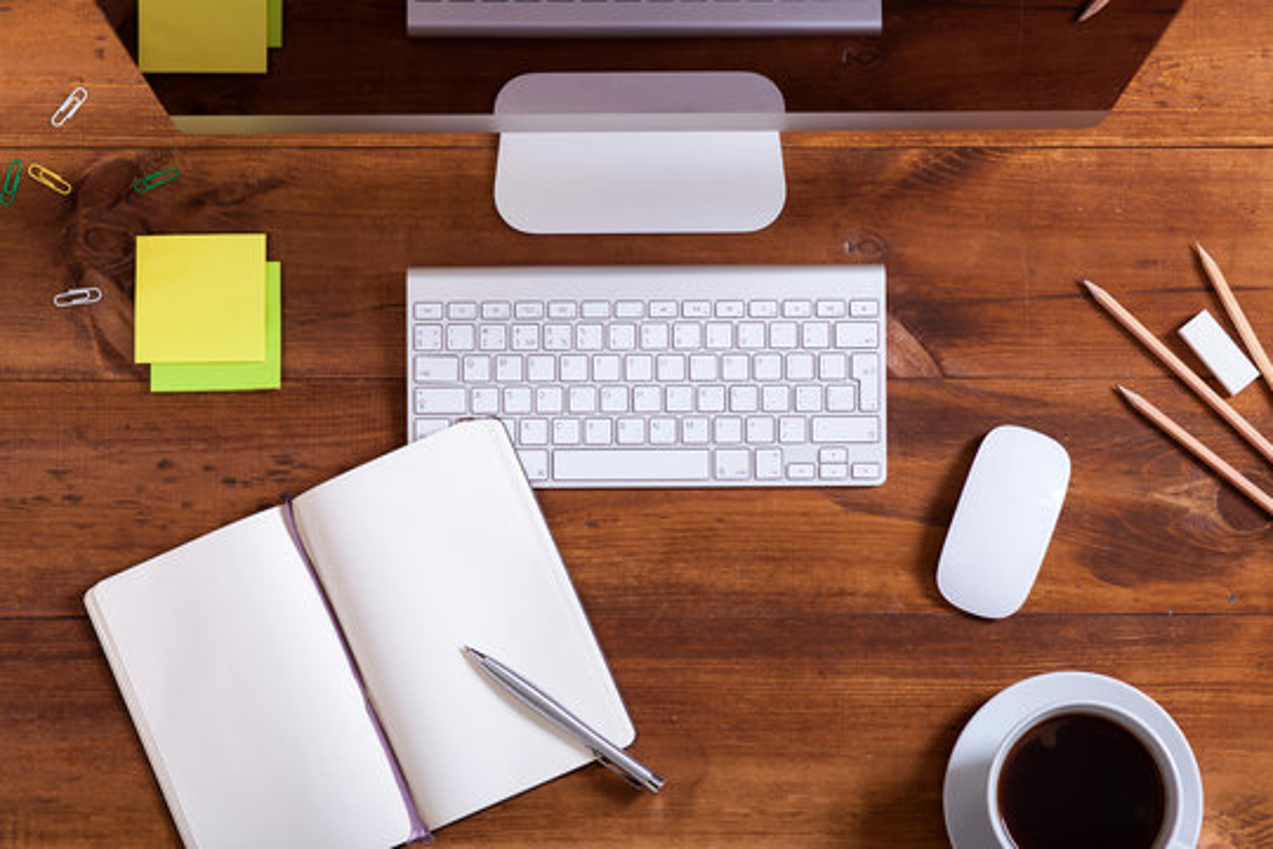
Q1. Compute the depth of the silver pen in camera coordinates.
(A) 0.463 metres (B) 0.997 metres
A1. B

Q2. Compute the depth of the white mouse in camera coordinates.
(A) 3.385 metres (B) 1.026 metres (C) 1.864 metres (D) 6.150 metres
A2. B

Q3. Compute the depth of the spacebar key @ (630, 465) in camera coordinates.
(A) 1.034 metres (B) 0.637 metres (C) 1.678 metres
A3. A

